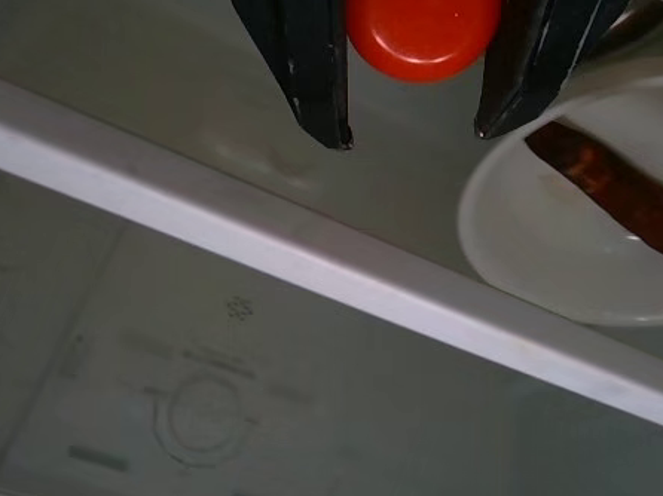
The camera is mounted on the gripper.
### Out of pixel (647, 147) and pixel (561, 248), which is closer in?
Pixel (647, 147).

### Which of pixel (21, 150) and pixel (85, 242) is the camera farther from?
Pixel (85, 242).

### Which lies at a shorter distance from the camera: the brown sausage located at (619, 190) or pixel (301, 426)?
The brown sausage located at (619, 190).

### what's the real distance the brown sausage located at (619, 190) to pixel (561, 248)
(in cm)
Roughly 4.2 centimetres.

### I'd like to know which is nearer the camera: pixel (466, 205) or pixel (286, 46).
Pixel (286, 46).

